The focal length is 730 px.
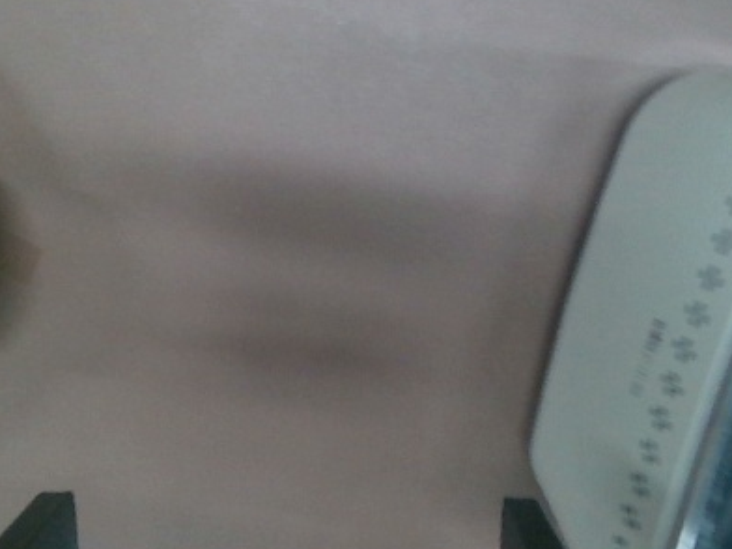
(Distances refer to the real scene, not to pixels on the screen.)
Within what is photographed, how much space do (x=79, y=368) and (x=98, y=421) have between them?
0.033 metres

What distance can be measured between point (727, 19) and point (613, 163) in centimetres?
9.0

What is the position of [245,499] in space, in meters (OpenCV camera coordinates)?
(-0.072, 0.133, 0.429)

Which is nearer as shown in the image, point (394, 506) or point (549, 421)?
point (549, 421)

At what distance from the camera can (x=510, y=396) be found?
415 mm

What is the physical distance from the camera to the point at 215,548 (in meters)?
0.437

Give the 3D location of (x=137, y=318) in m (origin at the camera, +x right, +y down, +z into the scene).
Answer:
(-0.129, 0.025, 0.403)

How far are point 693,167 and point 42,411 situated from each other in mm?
364

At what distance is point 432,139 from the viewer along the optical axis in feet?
1.247

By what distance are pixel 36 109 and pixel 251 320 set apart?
0.529 ft

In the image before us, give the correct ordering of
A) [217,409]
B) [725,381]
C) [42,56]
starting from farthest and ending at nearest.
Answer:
1. [217,409]
2. [42,56]
3. [725,381]

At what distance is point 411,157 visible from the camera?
38.2cm

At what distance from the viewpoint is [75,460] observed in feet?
1.389

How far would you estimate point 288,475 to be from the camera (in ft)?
1.397

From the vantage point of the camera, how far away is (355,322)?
15.89 inches

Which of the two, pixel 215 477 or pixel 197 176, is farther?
pixel 215 477

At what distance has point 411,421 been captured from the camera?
1.372ft
